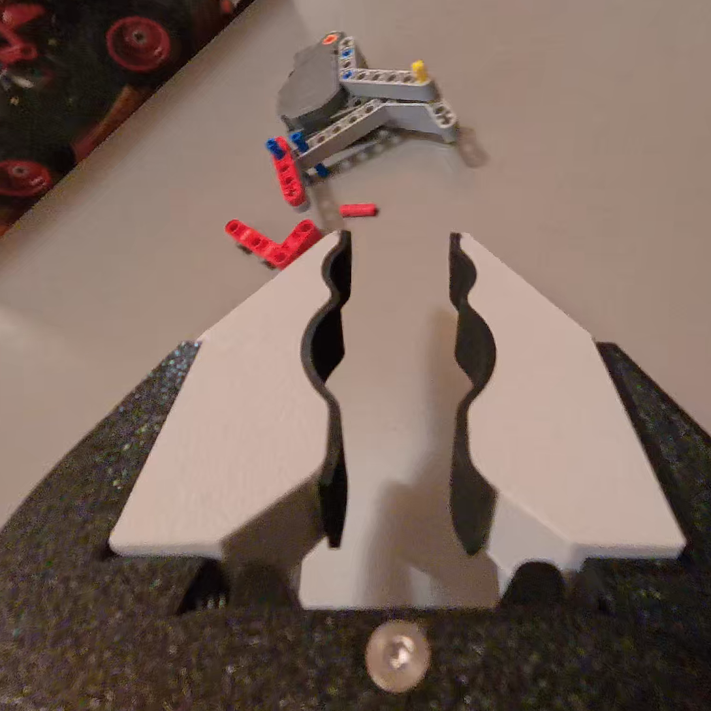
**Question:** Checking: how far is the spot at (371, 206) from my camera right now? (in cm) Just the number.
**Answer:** 21.0

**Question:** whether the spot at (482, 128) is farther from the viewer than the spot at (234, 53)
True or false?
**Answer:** False.

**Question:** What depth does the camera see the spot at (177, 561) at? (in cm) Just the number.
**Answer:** 6.7

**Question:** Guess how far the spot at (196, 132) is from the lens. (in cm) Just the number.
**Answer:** 27.7

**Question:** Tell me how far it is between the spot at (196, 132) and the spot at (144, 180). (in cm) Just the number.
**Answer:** 3.7

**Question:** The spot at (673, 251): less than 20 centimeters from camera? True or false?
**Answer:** True.

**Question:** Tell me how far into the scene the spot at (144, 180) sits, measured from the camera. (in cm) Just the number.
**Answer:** 27.6

